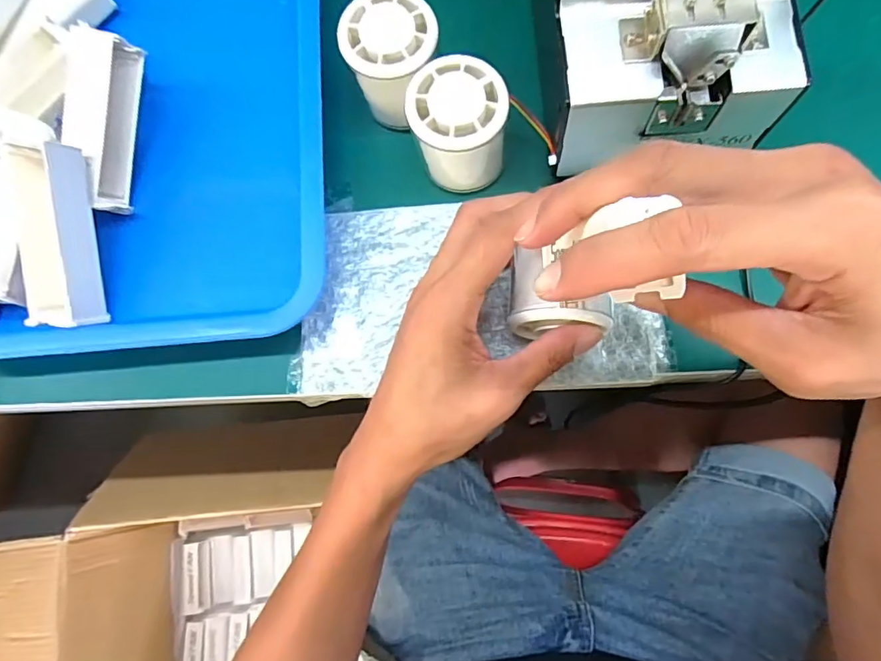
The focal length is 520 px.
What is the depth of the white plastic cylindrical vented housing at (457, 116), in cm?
31.5
